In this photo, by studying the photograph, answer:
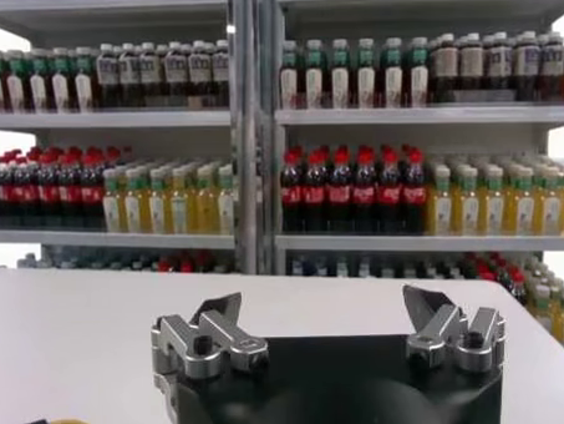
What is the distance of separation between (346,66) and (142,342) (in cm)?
93.4

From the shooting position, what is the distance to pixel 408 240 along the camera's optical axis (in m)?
1.117

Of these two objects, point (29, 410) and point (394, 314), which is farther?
point (394, 314)

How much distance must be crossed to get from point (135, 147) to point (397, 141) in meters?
0.963

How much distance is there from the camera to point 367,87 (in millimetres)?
1129

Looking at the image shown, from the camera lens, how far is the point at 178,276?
27.02 inches

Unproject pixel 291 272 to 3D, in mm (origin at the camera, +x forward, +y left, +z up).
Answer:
(1356, -35, -200)

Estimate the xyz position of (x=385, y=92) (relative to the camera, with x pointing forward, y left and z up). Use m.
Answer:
(1.128, -0.293, 0.336)

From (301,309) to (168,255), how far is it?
38.28 inches

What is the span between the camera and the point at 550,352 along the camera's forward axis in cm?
41.3

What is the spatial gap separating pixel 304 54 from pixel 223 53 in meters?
0.235

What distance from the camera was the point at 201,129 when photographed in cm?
149.4

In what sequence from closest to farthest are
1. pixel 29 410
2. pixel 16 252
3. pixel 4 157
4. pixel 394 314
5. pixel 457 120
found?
pixel 29 410 < pixel 394 314 < pixel 457 120 < pixel 4 157 < pixel 16 252

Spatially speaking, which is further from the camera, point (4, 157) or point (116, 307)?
point (4, 157)

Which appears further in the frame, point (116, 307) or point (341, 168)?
point (341, 168)

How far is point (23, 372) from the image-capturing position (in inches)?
17.03

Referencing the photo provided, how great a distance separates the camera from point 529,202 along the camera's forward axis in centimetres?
105.6

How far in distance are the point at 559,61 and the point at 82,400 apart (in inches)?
49.51

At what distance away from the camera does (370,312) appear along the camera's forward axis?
1.734 feet

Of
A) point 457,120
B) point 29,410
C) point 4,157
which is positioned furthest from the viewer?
point 4,157

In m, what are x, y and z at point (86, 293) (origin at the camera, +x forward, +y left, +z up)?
(0.624, 0.287, -0.120)

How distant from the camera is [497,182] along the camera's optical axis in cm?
106.8

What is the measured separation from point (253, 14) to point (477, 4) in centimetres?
65.8
